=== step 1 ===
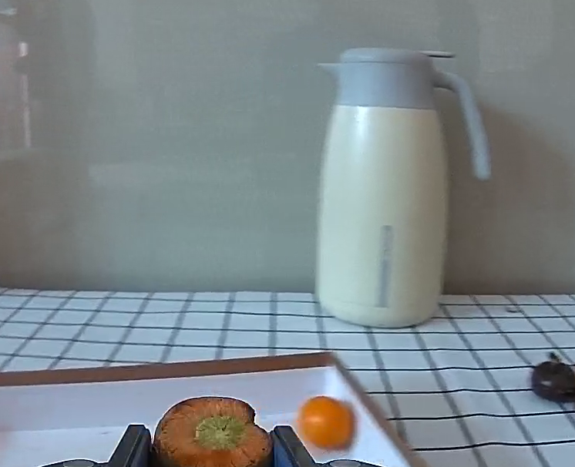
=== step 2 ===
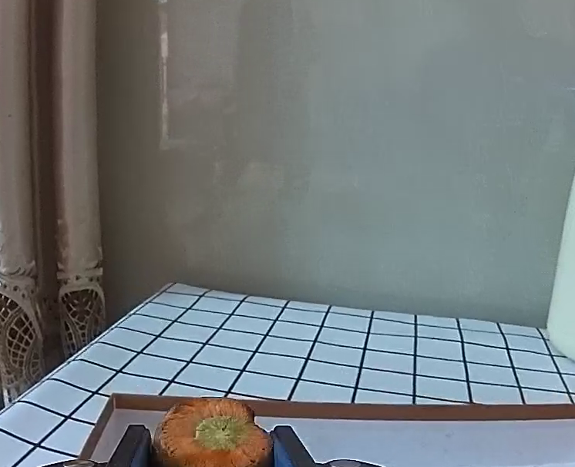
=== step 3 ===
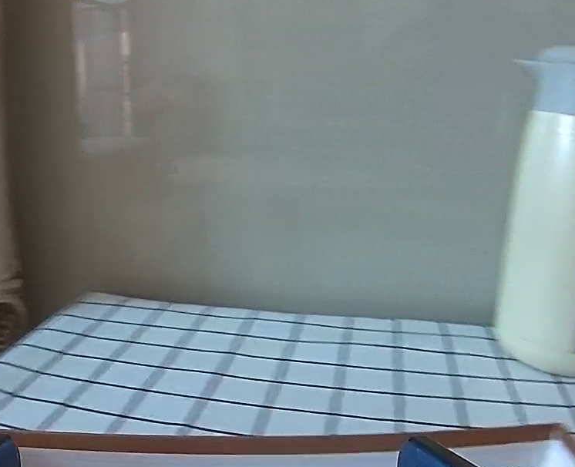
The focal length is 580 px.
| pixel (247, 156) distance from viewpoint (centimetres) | 60 |
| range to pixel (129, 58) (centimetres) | 60 |
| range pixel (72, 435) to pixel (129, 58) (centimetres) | 44 |
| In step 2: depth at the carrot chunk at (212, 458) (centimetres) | 13 |
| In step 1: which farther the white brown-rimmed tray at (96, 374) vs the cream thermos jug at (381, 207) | cream thermos jug |
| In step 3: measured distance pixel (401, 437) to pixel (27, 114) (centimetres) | 56 |
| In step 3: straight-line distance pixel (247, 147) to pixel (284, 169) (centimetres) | 4 |
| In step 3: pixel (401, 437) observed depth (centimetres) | 29 |
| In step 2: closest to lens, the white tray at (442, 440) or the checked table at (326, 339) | white tray |
